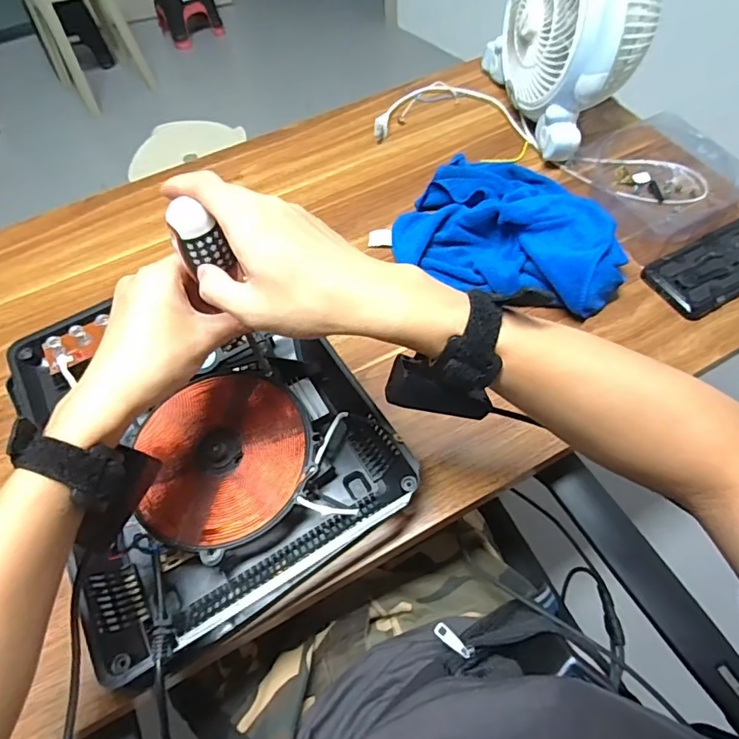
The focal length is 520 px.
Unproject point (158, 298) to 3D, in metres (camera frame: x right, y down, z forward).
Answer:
(-0.138, -0.046, 0.339)

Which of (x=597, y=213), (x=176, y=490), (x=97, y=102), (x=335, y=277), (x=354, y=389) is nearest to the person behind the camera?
(x=335, y=277)

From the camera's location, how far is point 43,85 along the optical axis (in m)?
2.073

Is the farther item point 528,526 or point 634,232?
point 528,526

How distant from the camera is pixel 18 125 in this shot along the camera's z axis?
2038mm

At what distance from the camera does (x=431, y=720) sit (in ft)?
1.328

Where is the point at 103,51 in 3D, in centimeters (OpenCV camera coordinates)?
(-115.1, -137.3, 223.8)

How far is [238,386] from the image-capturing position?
47.1cm

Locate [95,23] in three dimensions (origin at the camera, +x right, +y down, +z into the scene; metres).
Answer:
(-1.155, -1.459, 2.184)

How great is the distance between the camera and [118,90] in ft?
6.974

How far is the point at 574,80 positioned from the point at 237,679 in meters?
0.781

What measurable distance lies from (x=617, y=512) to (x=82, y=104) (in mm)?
2400

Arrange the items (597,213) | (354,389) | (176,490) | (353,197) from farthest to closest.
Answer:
(353,197), (597,213), (354,389), (176,490)

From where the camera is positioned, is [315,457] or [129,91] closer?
[315,457]

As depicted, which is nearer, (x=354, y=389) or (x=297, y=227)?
(x=297, y=227)

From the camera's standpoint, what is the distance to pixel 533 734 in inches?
14.57

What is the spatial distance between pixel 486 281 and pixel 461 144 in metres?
0.276

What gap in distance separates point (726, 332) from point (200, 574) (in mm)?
586

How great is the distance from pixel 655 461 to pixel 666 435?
0.061ft

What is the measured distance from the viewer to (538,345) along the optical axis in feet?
1.014

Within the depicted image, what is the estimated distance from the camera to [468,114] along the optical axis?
30.30 inches

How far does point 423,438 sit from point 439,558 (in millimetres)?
179

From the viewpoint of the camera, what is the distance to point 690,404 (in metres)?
0.296
